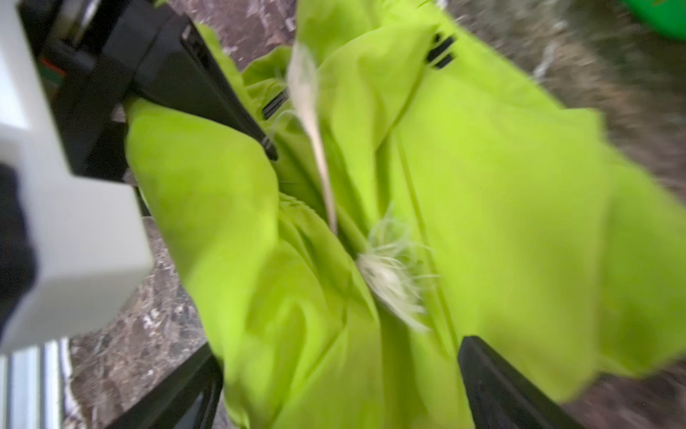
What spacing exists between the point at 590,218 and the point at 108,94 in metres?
0.235

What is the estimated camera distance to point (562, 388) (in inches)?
4.83

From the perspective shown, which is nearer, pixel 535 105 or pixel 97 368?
pixel 535 105

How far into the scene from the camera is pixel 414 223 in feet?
0.489

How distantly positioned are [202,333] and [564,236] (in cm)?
24.4

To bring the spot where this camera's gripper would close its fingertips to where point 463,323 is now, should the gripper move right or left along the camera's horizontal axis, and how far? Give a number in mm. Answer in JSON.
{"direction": "right", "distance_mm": 68}

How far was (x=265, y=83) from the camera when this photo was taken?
185 mm

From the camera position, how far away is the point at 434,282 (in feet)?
0.461

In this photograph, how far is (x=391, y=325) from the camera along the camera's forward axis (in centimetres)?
13.7

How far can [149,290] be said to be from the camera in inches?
7.64

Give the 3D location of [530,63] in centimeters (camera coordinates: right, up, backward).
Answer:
(15.8, 11.8, -19.9)

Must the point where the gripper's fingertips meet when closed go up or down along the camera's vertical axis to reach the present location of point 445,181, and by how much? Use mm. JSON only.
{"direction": "up", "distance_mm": 70}

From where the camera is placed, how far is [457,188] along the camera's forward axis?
15.1cm

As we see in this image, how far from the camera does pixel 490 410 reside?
0.079 metres

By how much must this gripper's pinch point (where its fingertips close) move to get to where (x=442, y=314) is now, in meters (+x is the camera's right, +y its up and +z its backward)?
(0.057, -0.002, -0.040)

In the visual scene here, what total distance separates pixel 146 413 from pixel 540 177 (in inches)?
7.85

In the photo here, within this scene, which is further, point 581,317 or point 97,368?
point 97,368

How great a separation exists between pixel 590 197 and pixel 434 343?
0.117 m

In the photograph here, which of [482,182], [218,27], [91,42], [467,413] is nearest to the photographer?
[91,42]

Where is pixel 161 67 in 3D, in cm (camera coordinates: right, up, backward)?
(-6.9, 5.3, -9.2)

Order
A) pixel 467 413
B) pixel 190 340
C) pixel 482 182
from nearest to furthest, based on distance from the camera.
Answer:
pixel 467 413 → pixel 482 182 → pixel 190 340

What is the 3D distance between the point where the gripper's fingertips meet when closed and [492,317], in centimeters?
8.9

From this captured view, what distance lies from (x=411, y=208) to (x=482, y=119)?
74 mm

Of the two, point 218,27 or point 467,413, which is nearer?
point 467,413

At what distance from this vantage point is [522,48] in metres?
0.204

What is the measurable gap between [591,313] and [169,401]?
0.616 feet

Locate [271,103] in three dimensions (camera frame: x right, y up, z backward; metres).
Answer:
(-0.050, 0.076, -0.174)
